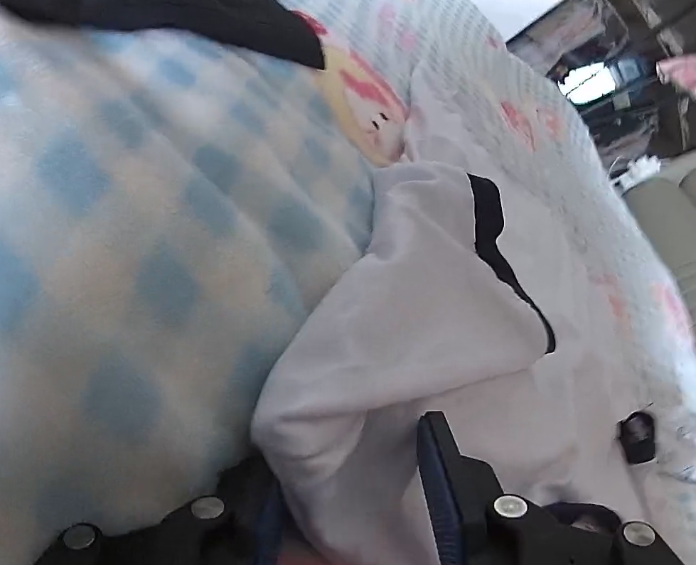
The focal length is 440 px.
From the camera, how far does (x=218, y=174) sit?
11.8 centimetres

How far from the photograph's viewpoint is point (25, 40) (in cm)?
7.8

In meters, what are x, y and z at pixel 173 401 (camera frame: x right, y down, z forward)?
(-0.033, 0.022, 0.075)

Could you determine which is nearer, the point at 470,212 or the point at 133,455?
the point at 133,455

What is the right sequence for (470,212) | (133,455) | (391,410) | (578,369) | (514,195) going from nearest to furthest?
(133,455)
(391,410)
(470,212)
(578,369)
(514,195)

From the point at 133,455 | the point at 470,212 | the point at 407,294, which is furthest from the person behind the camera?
the point at 470,212

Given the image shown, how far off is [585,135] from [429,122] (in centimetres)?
100.7

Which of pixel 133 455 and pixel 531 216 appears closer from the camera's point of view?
pixel 133 455

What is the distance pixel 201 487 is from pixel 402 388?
0.194 ft

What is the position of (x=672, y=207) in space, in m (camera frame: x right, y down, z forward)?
(1.088, -0.274, 1.162)

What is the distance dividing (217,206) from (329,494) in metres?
0.077

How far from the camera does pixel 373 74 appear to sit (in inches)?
11.90

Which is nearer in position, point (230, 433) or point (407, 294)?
point (230, 433)

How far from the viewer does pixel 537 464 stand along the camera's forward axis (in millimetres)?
152

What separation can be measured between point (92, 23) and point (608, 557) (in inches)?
8.08

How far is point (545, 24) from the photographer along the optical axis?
1.622 m

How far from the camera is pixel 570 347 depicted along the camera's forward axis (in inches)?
10.82

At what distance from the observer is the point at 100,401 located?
2.53 inches

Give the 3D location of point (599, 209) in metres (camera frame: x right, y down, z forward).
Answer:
(0.543, -0.167, 0.828)

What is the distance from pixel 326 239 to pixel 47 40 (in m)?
0.113

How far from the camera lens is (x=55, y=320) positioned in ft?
0.204

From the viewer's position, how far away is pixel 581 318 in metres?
0.360

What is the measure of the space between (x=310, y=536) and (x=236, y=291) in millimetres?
61
